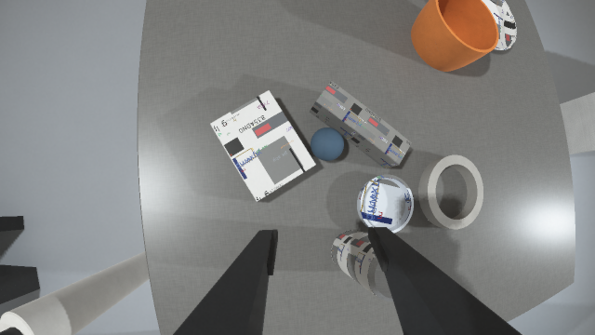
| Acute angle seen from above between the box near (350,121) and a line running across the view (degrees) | 35 |
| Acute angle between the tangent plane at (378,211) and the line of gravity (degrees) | 90 |
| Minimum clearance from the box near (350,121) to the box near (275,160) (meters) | 0.036 |
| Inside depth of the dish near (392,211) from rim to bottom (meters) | 0.014 |
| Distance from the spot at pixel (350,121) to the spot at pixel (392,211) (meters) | 0.132 |
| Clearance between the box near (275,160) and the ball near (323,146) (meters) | 0.007 |
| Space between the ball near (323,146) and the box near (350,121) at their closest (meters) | 0.006 |
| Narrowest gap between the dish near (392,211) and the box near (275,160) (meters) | 0.067 |
